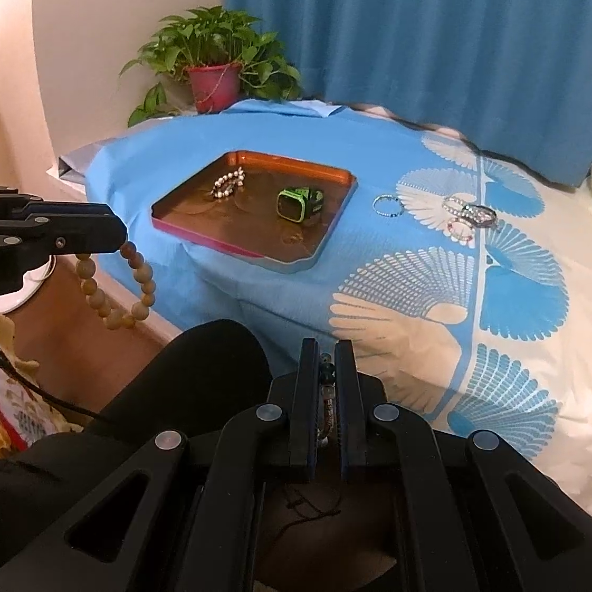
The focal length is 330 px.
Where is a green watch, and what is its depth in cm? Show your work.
Pixel: (297, 204)
Endpoints: (277, 205), (323, 205)
Span in the image = 323 - 277 = 46 px
True span ≈ 6.2 cm
Distance from the camera = focal length × true span / span in the image = 330 × 6.2 / 46 = 44.5 cm
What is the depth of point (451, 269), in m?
0.40
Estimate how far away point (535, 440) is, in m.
0.27
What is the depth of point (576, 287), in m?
0.39
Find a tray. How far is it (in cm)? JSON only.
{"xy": [242, 226], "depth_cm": 42.5}
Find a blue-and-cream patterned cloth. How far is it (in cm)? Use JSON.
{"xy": [532, 331], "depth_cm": 32.7}
